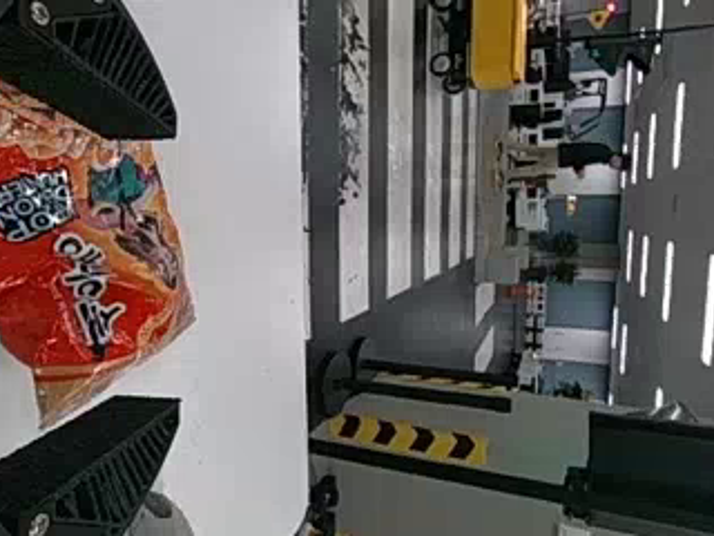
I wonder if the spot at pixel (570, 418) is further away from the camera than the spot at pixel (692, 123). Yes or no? no
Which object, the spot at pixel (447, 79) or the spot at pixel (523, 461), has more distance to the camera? the spot at pixel (447, 79)
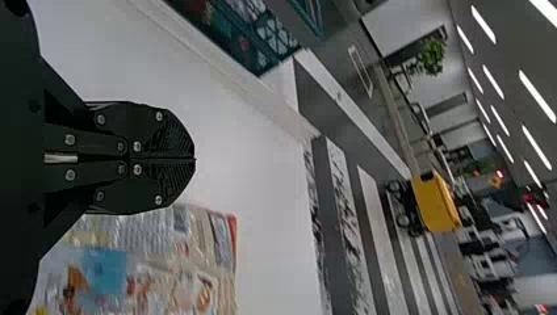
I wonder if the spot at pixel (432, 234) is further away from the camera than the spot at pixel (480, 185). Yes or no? no
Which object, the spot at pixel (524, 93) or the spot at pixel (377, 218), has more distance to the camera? the spot at pixel (524, 93)
